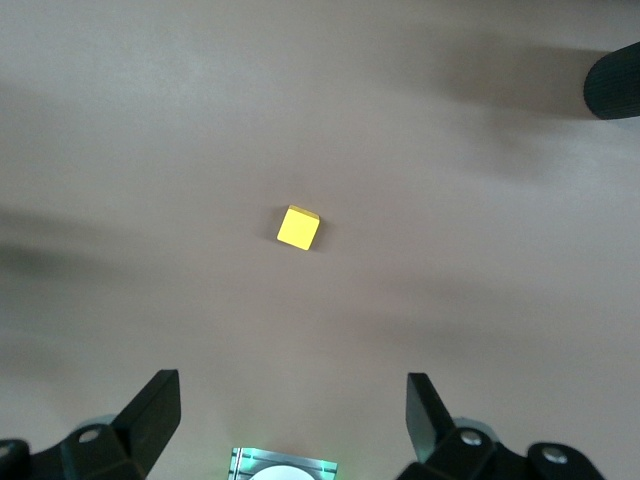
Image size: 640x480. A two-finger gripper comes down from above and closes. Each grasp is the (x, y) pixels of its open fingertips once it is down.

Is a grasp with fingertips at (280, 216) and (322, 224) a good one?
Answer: Yes

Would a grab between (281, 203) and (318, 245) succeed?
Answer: Yes

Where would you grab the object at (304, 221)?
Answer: [[278, 216], [320, 233]]

